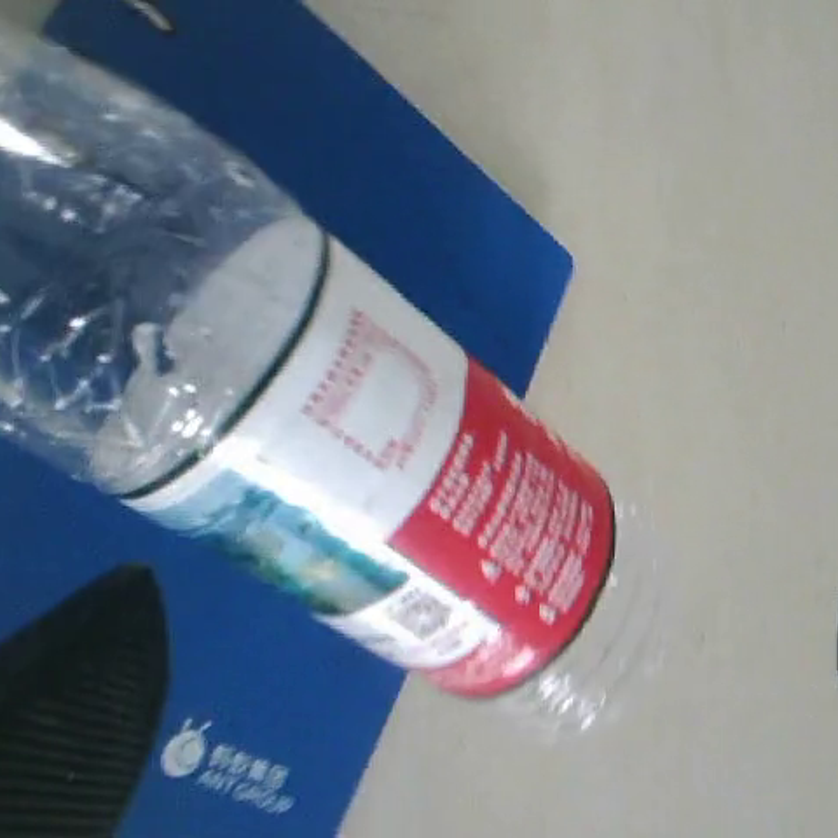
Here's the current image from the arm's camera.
(1) If this image were split down the middle into two tiles, which tile would lack the blue binder, left or right?
1: left 2: right
Solution: 2
(2) On which side should I place a label so it sits over the bottle at x=164, y=332, left or right?
1: right 2: left
Solution: 2
